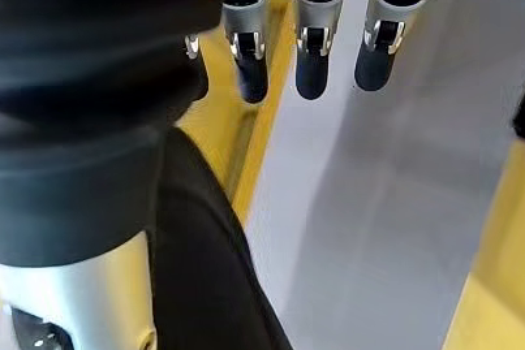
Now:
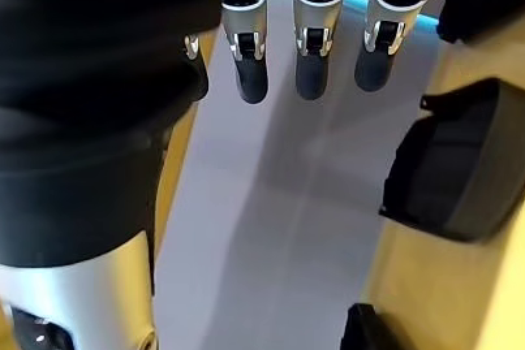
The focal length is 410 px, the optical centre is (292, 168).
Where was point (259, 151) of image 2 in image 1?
[335, 124]
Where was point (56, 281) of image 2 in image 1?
on the gripper
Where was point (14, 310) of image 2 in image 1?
on the gripper
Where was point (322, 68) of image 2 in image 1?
on the gripper
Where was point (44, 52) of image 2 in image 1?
on the gripper
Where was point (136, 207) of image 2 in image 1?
on the gripper
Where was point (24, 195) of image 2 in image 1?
on the gripper
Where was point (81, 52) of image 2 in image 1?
on the gripper
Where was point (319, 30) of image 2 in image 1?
on the gripper
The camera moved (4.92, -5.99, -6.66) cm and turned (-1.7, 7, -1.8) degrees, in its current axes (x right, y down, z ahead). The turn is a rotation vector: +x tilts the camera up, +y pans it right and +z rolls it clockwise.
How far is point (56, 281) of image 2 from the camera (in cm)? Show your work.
In image 1: it moves with the camera, so can't triangulate
Estimated depth ≈ 6.5 cm
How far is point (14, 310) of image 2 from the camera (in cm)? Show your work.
In image 1: it moves with the camera, so can't triangulate
Estimated depth ≈ 6.8 cm
